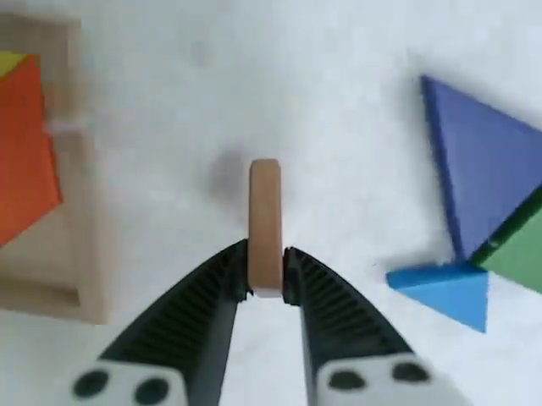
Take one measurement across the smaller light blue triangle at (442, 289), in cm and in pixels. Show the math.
Actual span: about 1.9 cm
Edges: (433, 308), (455, 263)
Span in the image = sqrt((455 - 433)^2 + (308 - 263)^2) = 50 px
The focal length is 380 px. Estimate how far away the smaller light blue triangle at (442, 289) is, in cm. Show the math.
Distance from the camera = focal length * actual span / span in the image = 380 * 1.9 / 50 = 14.4 cm
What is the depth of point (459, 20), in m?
0.097
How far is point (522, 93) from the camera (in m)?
0.106
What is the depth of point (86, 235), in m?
0.136
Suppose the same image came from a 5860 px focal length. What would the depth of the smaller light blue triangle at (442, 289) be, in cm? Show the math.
Distance from the camera = focal length * actual span / span in the image = 5860 * 1.9 / 50 = 222.7 cm
